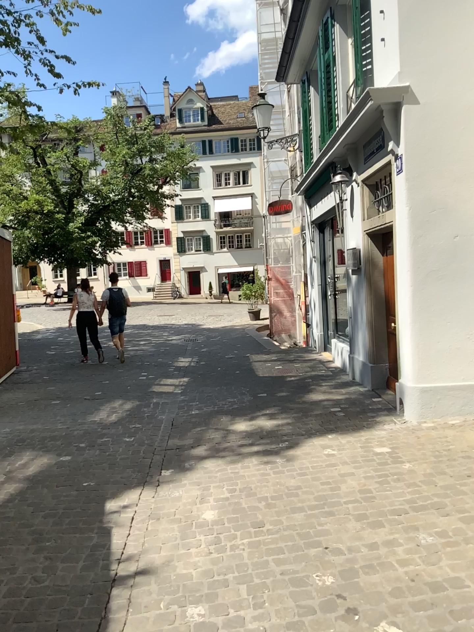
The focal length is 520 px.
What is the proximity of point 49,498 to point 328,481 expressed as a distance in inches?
75.8

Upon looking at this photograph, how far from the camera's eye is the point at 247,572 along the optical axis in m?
2.54

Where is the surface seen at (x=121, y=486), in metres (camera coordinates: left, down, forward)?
(0.86, 1.26, 3.81)

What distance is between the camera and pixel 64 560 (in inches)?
111

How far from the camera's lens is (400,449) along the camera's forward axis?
4.01m

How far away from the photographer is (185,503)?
3.42 meters

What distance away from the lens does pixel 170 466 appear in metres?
4.16

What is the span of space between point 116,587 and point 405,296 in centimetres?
353

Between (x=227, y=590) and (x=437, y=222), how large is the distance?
3.69 meters

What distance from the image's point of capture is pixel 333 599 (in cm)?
227

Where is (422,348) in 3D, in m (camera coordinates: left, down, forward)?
(-1.71, 0.31, 4.83)

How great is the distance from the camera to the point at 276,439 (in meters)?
4.57

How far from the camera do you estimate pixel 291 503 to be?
3240 mm

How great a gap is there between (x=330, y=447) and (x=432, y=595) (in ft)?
6.56

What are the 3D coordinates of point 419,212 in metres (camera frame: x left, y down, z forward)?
(-1.68, -0.94, 4.80)

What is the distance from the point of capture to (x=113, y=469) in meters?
4.16
